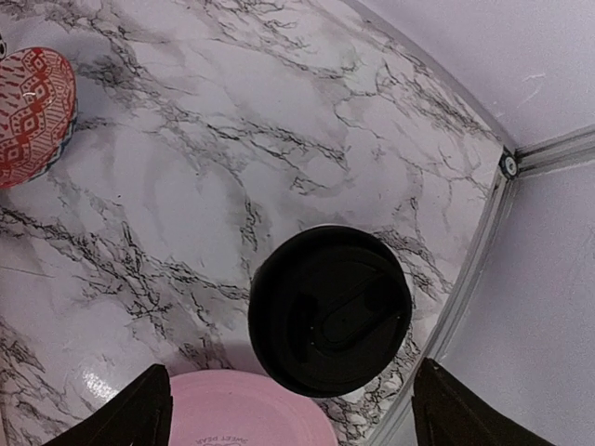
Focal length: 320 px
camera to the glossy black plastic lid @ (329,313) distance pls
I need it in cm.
It's about 14.2cm away.
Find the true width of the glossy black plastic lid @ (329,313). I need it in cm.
8.0cm, roughly.
